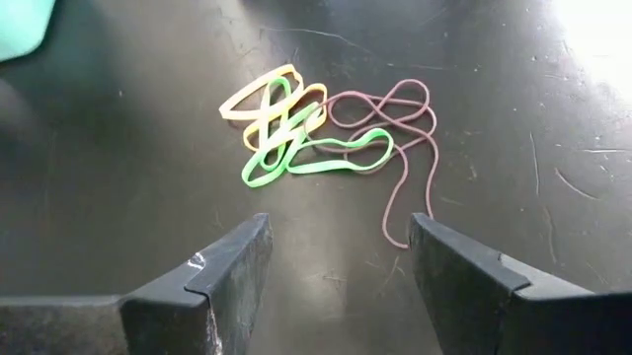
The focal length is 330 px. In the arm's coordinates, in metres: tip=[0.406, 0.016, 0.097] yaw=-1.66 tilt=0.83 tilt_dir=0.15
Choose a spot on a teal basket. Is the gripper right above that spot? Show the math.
Teal basket: pixel (16, 28)
Spot straight below the gripper: (373, 275)
Error right in the picture ≈ -0.341 m
Error up in the picture ≈ 0.249 m
Picture right, in the arm's axes = (cos(yaw), sin(yaw)) = (cos(-1.66), sin(-1.66)) = (-0.089, -0.996)
Picture up, in the arm's axes = (-sin(yaw), cos(yaw)) = (0.996, -0.089)
Move = error right × picture right + error up × picture up = -0.341 × (-0.089, -0.996) + 0.249 × (0.996, -0.089) = (0.278, 0.317) m
New position = tip + move = (0.406, 0.016) + (0.278, 0.317) = (0.684, 0.333) m
Length of the move = √(0.278² + 0.317²) = 0.422 m
Lined up (within 0.02 m)? 0.422 ≥ 0.02, so no
